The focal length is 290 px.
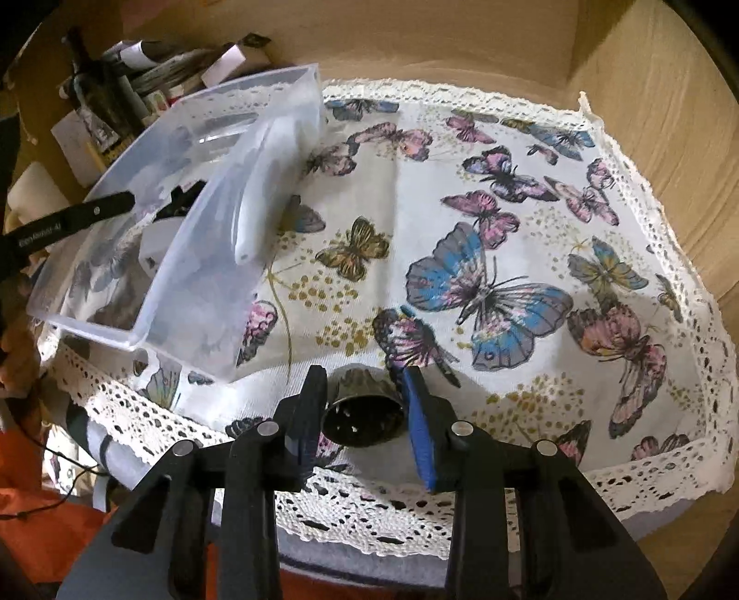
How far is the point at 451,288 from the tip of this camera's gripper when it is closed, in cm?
6.7

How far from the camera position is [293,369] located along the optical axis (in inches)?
5.15

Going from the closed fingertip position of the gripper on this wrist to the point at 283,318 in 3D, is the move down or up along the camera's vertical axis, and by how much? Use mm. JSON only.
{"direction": "up", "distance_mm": 30}

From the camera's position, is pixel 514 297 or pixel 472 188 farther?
pixel 472 188

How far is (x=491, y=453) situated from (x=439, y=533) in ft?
0.183

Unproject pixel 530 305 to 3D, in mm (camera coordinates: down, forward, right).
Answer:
(-1, 134, 90)

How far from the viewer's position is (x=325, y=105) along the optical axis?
0.854 feet

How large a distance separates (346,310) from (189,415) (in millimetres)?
102

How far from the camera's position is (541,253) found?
0.497 ft

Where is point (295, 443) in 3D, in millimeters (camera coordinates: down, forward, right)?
(38, 71, -18)

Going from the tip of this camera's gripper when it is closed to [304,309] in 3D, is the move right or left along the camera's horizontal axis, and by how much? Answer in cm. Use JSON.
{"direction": "left", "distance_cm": 3.1}

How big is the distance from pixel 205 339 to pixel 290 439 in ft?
0.210

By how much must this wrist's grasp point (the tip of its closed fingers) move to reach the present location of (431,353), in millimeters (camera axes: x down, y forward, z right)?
(-14, 0, 31)

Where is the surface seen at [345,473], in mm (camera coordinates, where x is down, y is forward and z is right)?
(69, 103, -7)

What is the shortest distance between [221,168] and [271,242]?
0.068m

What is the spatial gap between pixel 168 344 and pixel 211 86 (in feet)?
1.226

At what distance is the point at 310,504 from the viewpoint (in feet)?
0.314

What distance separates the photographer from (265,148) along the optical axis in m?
0.169

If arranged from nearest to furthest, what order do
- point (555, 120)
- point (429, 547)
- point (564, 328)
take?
point (429, 547), point (564, 328), point (555, 120)

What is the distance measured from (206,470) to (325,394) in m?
0.052

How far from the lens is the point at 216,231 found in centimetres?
10.9

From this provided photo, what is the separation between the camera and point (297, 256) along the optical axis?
0.164 m

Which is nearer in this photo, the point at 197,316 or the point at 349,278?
the point at 197,316

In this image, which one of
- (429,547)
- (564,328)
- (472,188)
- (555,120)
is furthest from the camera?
(555,120)

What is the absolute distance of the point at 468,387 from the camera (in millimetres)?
119

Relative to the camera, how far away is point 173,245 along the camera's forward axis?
0.083 meters
